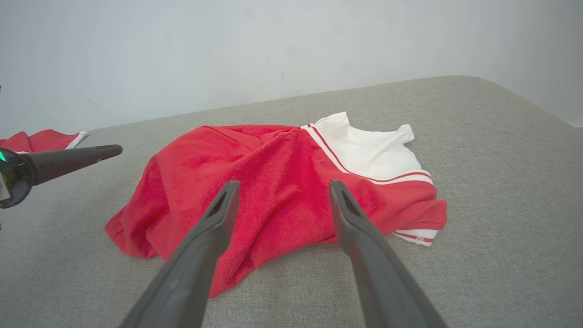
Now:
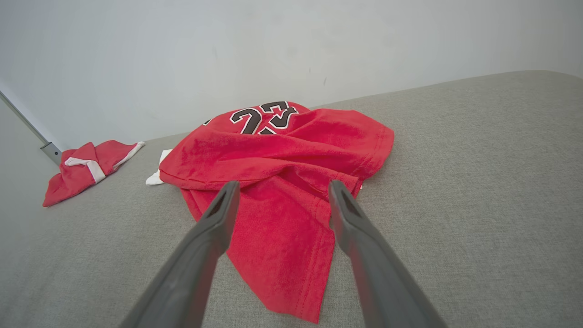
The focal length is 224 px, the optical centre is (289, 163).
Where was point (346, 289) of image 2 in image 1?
[292, 268]
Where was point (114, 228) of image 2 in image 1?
[55, 224]
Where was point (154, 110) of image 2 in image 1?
[98, 97]
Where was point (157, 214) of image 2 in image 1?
[104, 208]
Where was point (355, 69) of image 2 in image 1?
[312, 66]
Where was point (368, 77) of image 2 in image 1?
[324, 74]
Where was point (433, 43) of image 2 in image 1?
[381, 46]
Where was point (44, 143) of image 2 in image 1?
out of view
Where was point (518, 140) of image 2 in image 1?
[441, 137]
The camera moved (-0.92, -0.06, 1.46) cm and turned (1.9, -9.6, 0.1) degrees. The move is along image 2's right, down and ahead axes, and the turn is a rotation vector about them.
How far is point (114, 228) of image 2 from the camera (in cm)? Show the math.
Same point in image 1: (55, 224)
Lens distortion: too large to triangulate
Depth ≈ 28.4 cm
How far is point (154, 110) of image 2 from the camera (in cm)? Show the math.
Same point in image 1: (98, 97)
Lens distortion: small
Without the rotation = (98, 97) rotated by (-1.9, 9.6, -0.1) degrees = (156, 112)
Disparity in x = 156 - 154 = 2 px, too small to triangulate
Depth ≈ 69.2 cm
